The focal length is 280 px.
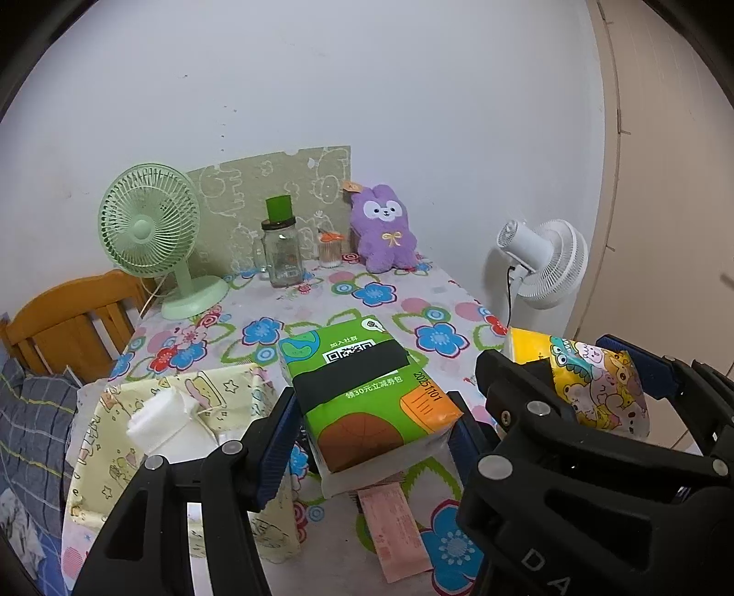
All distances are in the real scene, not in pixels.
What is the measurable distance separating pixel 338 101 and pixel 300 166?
188 millimetres

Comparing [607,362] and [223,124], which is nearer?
[607,362]

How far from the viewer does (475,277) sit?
90.0cm

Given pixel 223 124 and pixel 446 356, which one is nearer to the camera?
pixel 446 356

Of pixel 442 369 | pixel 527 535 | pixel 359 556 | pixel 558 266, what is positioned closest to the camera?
pixel 527 535

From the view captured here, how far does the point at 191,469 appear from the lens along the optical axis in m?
0.064

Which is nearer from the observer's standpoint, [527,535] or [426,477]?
[527,535]

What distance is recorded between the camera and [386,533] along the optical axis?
18.6cm

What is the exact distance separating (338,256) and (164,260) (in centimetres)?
39.1

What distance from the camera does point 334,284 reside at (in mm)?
580

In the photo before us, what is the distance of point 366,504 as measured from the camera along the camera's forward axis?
21.1cm

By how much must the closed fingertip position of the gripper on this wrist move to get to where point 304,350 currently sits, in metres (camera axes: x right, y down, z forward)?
(-0.028, -0.022, -0.010)

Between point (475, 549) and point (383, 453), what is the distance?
0.197 meters

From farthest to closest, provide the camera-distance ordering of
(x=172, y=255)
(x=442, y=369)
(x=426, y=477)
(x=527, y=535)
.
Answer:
(x=172, y=255)
(x=442, y=369)
(x=426, y=477)
(x=527, y=535)

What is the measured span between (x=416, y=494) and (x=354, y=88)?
0.767 m

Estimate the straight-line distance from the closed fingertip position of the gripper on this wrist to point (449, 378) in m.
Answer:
0.244

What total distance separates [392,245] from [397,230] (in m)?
0.040

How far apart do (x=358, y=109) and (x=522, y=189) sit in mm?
585

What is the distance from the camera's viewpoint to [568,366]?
9.6 cm

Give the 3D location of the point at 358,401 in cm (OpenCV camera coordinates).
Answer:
(-0.4, 2.9, 9.7)

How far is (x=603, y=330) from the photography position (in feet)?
3.096

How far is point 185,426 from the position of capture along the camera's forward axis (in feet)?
0.684

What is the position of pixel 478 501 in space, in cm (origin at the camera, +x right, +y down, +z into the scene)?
(2.2, 3.7, 4.6)

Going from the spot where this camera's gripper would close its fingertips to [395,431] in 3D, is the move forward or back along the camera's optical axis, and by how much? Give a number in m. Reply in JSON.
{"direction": "back", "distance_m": 0.042}

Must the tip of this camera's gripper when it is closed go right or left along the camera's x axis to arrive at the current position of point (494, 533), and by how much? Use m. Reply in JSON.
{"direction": "right", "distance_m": 0.028}

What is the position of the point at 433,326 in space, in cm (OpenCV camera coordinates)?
(10.2, 1.0, 44.3)

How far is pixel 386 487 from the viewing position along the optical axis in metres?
0.230
